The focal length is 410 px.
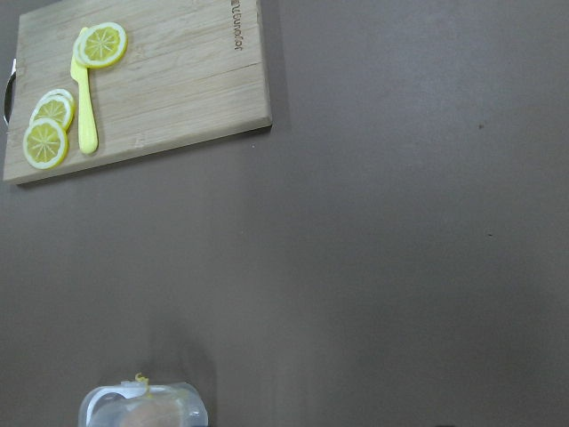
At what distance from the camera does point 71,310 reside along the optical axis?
1.409 feet

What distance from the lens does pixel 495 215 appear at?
0.337 metres

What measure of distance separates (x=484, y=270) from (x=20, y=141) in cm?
51.8

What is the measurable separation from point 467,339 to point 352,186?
15.8 centimetres

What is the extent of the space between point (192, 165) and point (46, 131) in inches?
7.00

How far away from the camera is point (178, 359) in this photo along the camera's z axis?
0.383 m

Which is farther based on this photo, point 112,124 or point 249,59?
point 112,124

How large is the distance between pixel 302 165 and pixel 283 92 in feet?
0.273

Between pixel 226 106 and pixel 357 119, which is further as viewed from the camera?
pixel 226 106

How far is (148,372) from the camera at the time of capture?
388mm

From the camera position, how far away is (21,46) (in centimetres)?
53.1

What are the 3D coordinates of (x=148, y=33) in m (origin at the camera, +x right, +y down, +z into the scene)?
(-0.158, -0.206, 0.473)

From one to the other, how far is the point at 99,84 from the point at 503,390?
49.9 centimetres

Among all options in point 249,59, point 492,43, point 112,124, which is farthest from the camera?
point 112,124

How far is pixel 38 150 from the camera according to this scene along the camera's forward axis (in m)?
0.464

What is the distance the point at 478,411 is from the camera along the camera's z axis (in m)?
0.307

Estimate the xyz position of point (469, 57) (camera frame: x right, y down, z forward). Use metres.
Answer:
(0.169, -0.142, 0.376)

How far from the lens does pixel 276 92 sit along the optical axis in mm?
425

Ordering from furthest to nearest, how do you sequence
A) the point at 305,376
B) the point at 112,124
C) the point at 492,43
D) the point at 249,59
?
the point at 112,124 > the point at 249,59 > the point at 492,43 > the point at 305,376

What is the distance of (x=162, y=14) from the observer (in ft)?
1.554

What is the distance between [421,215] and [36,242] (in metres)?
0.417

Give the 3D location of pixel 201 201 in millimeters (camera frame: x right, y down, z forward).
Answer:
(-86, -11, 418)
